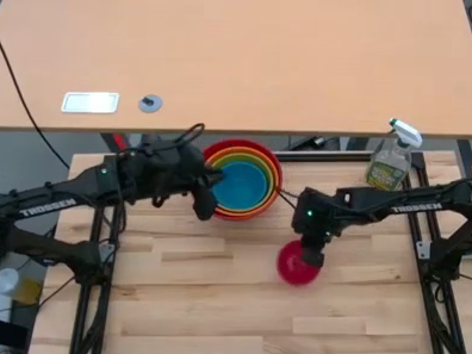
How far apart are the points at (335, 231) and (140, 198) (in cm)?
43.5
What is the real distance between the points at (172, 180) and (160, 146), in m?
0.085
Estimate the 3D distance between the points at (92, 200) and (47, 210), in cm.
8.2
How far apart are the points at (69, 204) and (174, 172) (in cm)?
19.8
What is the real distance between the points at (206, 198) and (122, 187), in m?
0.158
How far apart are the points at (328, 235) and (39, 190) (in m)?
0.599
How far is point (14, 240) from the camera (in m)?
0.734
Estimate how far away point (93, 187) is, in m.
0.668
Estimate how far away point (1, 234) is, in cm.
67.2
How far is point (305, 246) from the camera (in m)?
0.894
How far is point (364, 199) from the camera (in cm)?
77.8
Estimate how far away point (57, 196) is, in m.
0.664
